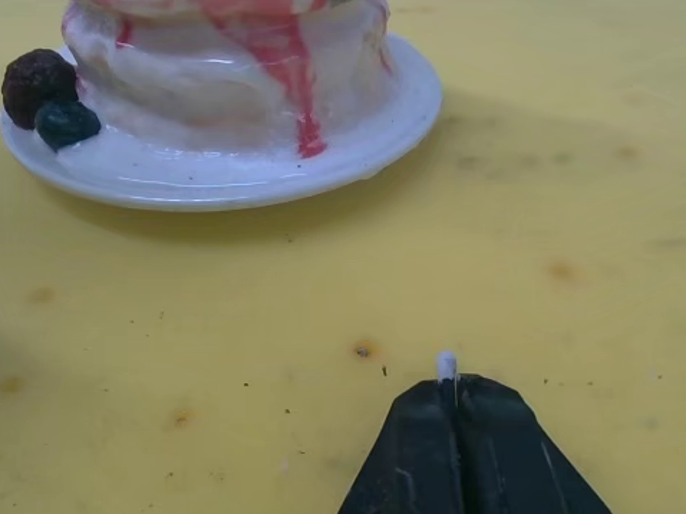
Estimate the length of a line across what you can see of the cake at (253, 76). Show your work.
Physical size: about 8.0 cm
Endpoints: (79, 76), (392, 76)
Apparent size = 392 - 79 = 313 px
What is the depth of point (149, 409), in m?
0.10
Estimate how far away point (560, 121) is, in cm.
17.7
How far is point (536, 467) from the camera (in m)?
0.07
